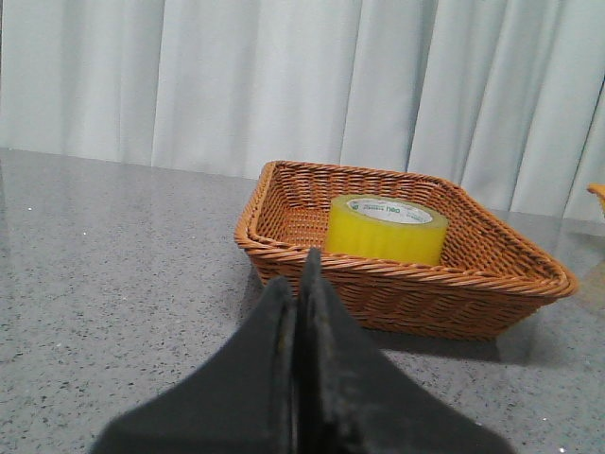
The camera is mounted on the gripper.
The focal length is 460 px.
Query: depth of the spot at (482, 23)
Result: 718 mm
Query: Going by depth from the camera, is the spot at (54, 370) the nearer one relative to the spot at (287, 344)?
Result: no
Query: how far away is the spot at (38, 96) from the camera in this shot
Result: 752 mm
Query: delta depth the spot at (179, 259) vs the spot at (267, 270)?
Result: 117 mm
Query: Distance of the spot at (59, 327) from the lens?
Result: 304 mm
